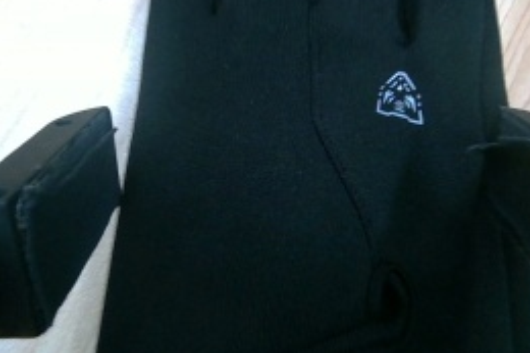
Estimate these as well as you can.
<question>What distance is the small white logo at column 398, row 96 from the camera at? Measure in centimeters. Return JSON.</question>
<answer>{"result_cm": 12.4}</answer>
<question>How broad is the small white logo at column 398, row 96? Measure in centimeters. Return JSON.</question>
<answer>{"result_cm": 1.1}</answer>
